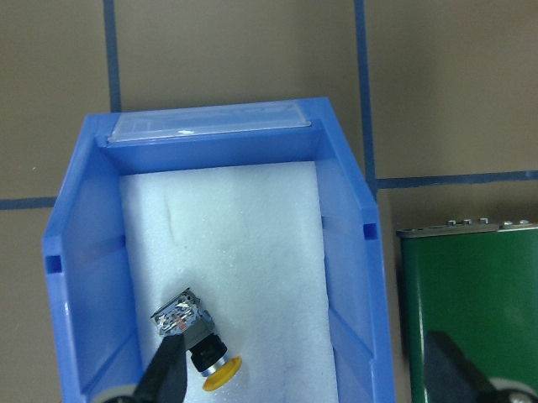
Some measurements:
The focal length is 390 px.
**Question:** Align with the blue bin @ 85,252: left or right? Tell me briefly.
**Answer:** Measured against the claw, the blue bin @ 85,252 lies left.

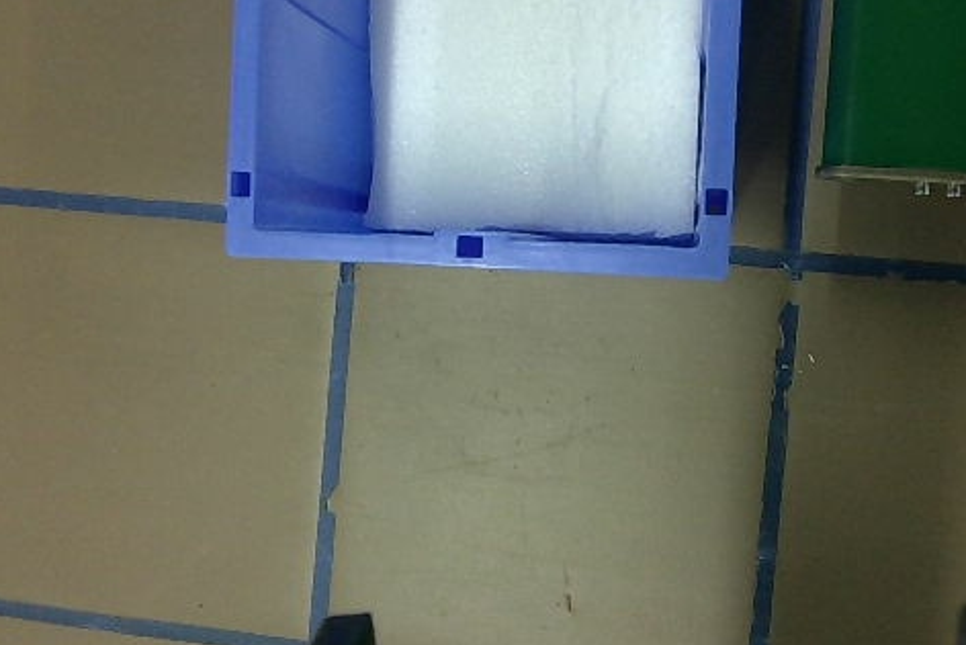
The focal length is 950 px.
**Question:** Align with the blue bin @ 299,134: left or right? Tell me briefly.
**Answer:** Measured against the claw, the blue bin @ 299,134 lies left.

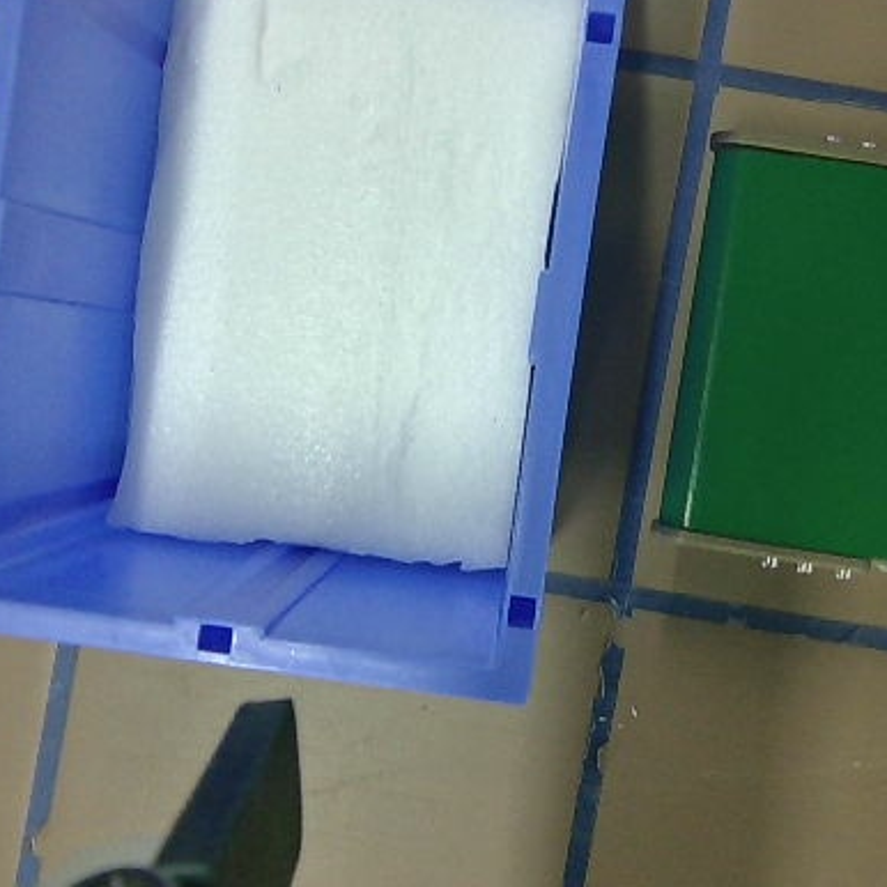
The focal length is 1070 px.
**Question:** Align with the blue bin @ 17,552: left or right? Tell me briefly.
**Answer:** Measured against the claw, the blue bin @ 17,552 lies left.

